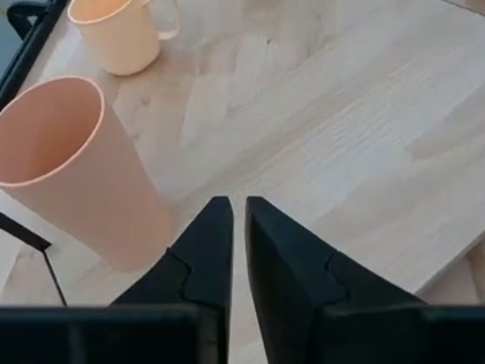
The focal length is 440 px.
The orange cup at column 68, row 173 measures 6.7 centimetres across.
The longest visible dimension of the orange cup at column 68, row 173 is 14.2 centimetres.
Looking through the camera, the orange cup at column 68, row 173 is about 22.1 centimetres away.
